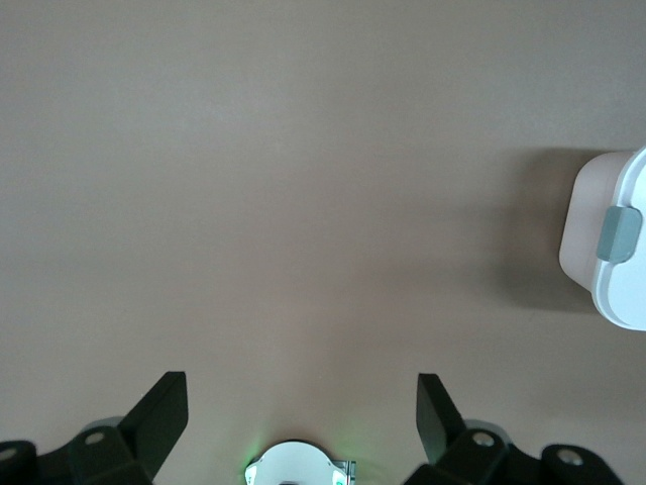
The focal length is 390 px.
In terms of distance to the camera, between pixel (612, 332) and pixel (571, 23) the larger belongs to pixel (612, 332).
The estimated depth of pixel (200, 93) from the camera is 575mm.
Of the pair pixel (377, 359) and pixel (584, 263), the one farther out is pixel (377, 359).
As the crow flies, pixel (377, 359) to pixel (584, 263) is 344mm.
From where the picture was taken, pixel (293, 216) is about 615mm away.
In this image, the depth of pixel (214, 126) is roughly 586mm.
